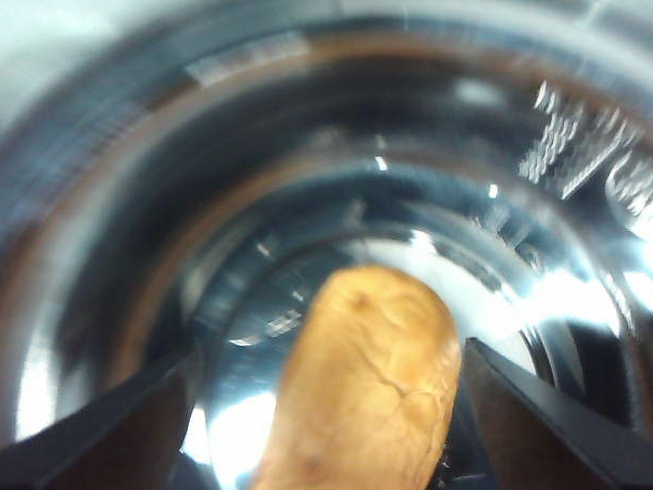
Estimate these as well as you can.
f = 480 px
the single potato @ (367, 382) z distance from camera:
5.0 inches.
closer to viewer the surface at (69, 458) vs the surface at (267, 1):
The surface at (69, 458).
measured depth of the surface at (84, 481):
3.0 inches.
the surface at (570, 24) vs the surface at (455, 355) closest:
The surface at (570, 24).
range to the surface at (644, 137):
4.8 inches.
